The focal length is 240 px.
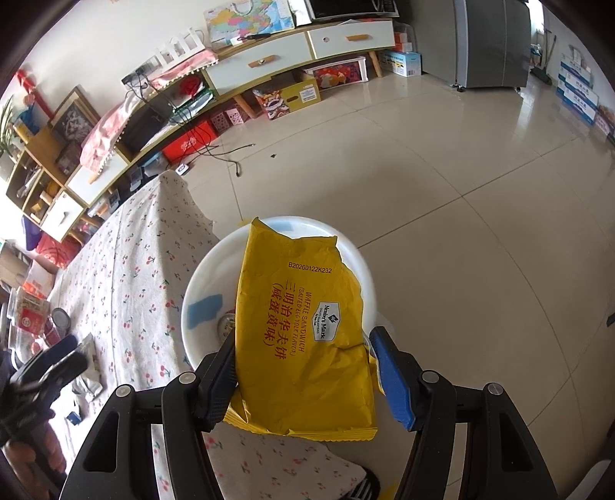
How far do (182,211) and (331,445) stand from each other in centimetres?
53.7

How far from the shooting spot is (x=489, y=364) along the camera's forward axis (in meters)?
0.363

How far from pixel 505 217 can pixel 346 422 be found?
0.690m

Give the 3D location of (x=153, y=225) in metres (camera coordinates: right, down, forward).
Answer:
(-0.233, -0.069, 0.296)

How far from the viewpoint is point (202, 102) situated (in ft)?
2.487

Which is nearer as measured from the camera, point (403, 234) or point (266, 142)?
point (403, 234)

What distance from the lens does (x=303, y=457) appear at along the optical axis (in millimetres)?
241

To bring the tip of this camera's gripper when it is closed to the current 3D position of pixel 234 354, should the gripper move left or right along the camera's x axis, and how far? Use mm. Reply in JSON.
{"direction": "left", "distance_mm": 33}

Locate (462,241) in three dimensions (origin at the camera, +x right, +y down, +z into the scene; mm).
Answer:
(374, -72, 490)

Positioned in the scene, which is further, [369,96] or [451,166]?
[369,96]

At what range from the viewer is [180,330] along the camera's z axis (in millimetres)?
213

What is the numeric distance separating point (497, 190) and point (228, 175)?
0.929 m

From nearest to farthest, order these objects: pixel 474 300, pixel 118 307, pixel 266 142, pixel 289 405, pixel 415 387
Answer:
pixel 415 387 → pixel 289 405 → pixel 118 307 → pixel 474 300 → pixel 266 142

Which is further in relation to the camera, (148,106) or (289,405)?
(148,106)

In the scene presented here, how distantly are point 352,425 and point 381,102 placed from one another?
1144mm

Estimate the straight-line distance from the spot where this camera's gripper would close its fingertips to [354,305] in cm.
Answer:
3.1

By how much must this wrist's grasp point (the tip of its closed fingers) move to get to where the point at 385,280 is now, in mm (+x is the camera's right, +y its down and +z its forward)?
(166, -16, 373)

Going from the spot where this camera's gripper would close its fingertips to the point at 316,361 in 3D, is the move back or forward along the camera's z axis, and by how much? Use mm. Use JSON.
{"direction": "back", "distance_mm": 26}

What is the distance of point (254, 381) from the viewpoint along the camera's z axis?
3.57 inches

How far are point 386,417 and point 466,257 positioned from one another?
0.398m

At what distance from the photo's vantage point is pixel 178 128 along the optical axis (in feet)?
2.675

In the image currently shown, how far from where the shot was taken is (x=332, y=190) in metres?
0.647

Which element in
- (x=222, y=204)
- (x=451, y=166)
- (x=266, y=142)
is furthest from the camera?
(x=266, y=142)

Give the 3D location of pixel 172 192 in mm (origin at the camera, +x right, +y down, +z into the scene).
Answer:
(-254, -147, 372)

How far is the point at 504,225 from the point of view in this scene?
471mm

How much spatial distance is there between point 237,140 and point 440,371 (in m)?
1.116

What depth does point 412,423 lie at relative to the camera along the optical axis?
0.060m
